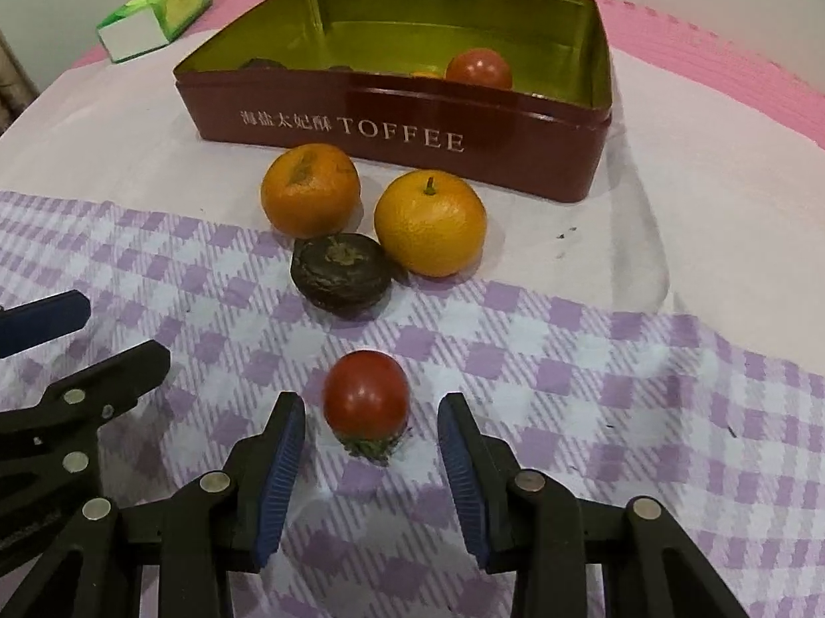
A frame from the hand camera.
In this image, the depth of the tomato is roughly 0.11 m.
The segment joining the tomato at x=366, y=394 and the checked cloth at x=606, y=380 has a length of 0.09 m.
